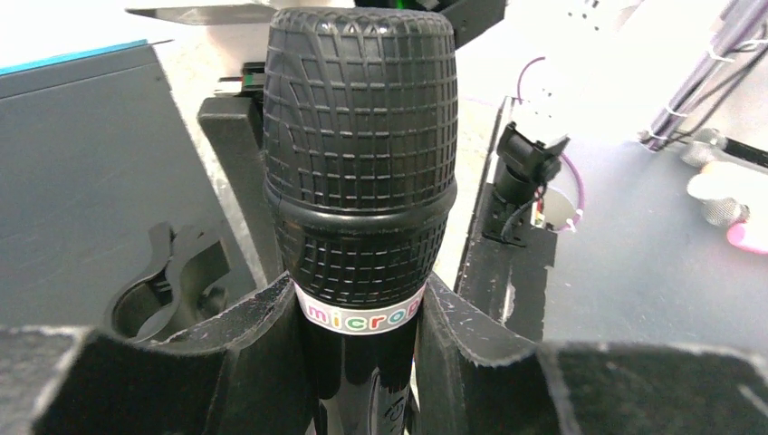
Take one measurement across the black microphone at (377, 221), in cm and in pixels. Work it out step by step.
True size: about 3.6 cm
Edge pixels: (274, 221), (446, 221)
Size in the image = 446 - 274 = 172 px
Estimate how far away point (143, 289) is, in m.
0.259
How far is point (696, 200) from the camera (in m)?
0.676
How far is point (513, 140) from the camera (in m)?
0.541
